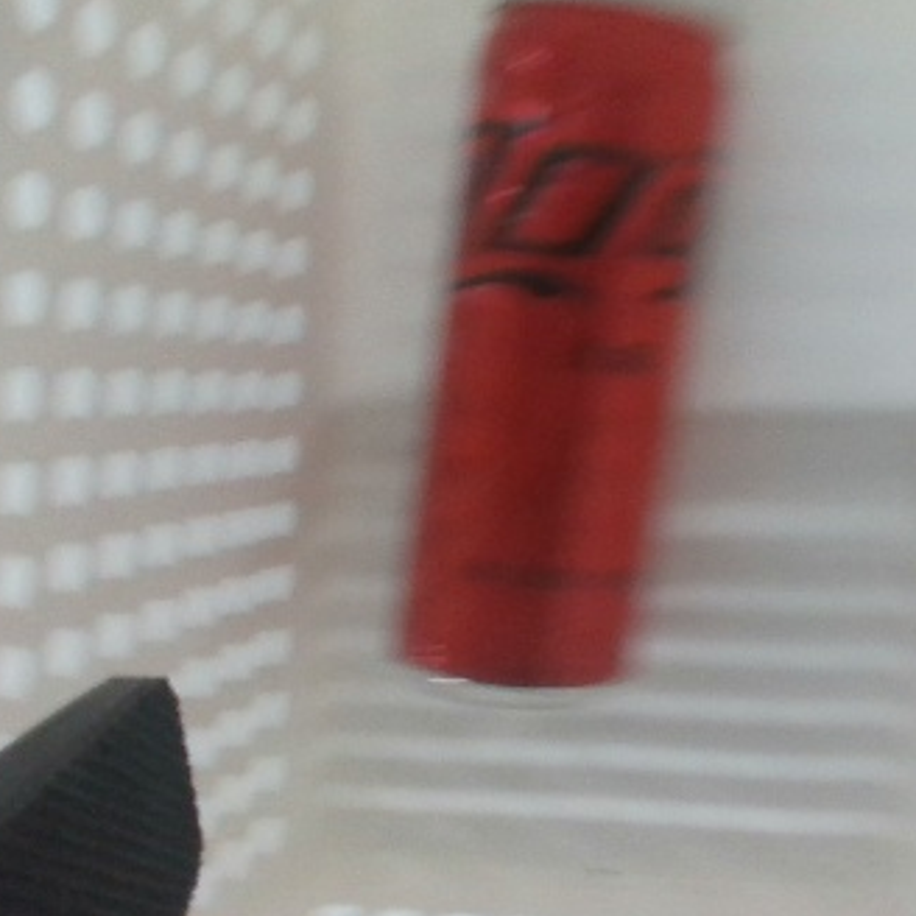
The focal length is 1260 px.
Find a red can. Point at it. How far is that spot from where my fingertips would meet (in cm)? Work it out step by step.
Where the fingertips would meet: at (680, 748), depth ~ 11.9 cm
Red can: at (562, 342), depth ~ 25.1 cm
Forward = object depth - fingertip depth = 25.1 - 11.9 = 13.2 cm
Right of the fingertips ~ -1.9 cm
Down from the fingertips ~ -4.9 cm
Straight-line distance = sqrt(forward**2 + right**2 + down**2) = sqrt(13.2**2 + (-1.9)**2 + (-4.9)**2) = 14.2 cm
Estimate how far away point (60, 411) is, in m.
0.219
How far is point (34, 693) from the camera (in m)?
0.215
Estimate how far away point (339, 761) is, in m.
0.336
